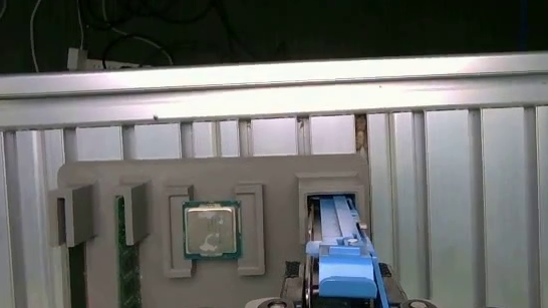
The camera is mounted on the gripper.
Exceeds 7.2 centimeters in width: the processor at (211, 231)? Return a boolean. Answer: False
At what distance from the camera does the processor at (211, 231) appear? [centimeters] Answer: 25.1
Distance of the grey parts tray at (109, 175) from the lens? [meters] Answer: 0.260
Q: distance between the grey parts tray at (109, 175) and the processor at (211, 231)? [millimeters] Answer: 78
